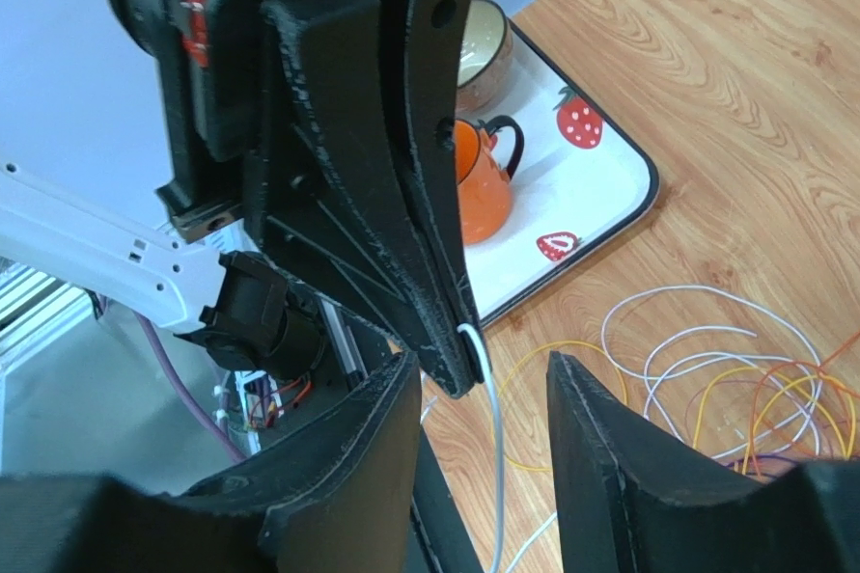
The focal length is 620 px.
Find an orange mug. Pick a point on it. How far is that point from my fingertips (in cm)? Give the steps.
Where the fingertips would meet: at (480, 366), depth ≈ 14.9 cm
Orange mug: at (485, 194), depth ≈ 54.6 cm
Forward = object depth − fingertip depth = 54.6 − 14.9 = 39.7 cm
Right of the fingertips ≈ 0.2 cm
Down from the fingertips ≈ -10.5 cm
Distance = √(forward² + right² + down²) = √(39.7² + 0.2² + (-10.5)²) = 41.1 cm
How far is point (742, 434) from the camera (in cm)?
43.3
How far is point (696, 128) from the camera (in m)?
0.555
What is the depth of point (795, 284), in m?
0.462
